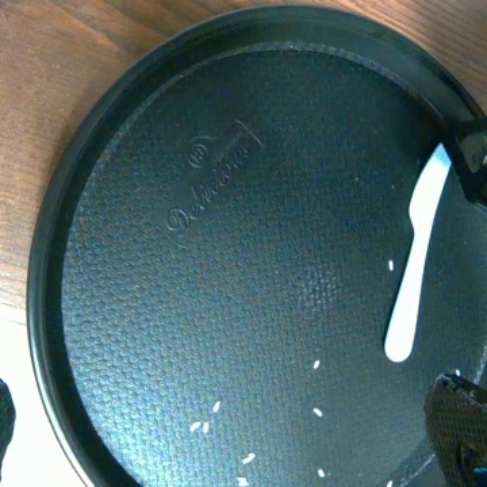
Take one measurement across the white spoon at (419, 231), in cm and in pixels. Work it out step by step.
True span ≈ 16.1 cm
Edge pixels: (393, 360), (438, 145)
Apparent span = sqrt((438 - 393)^2 + (360 - 145)^2) = 220 px
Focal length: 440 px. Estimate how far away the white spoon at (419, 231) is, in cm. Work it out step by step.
Distance from the camera = focal length * true span / apparent span = 440 * 16.1 / 220 = 32.2 cm
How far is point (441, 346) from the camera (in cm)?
32.7
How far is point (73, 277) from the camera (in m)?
0.240
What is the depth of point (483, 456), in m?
0.078
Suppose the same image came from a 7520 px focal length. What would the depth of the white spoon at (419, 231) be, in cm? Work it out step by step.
Distance from the camera = focal length * true span / apparent span = 7520 * 16.1 / 220 = 550.3 cm
